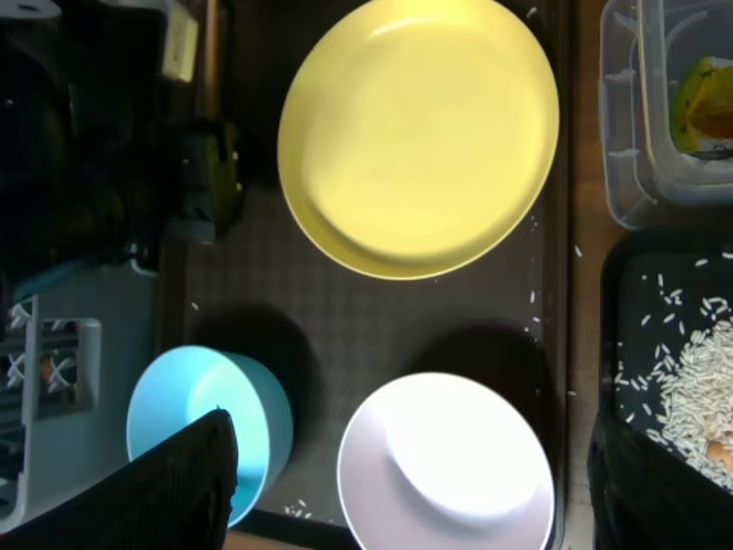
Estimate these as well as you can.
Please report the distance between the lens and point column 87, row 115.
A) 10.0 cm
B) 23.1 cm
C) 15.2 cm
B
Camera distance of point column 617, row 81?
A) 27.1 cm
B) 2.8 cm
C) 6.0 cm
D) 12.8 cm
A
Can you tell how far point column 353, row 106 is from the camera?
A) 58.0 cm
B) 98.5 cm
C) 34.1 cm
D) 167.2 cm
C
In this picture, how far from the camera is point column 509, row 423?
A) 47.0 cm
B) 26.4 cm
C) 8.3 cm
D) 14.8 cm
B
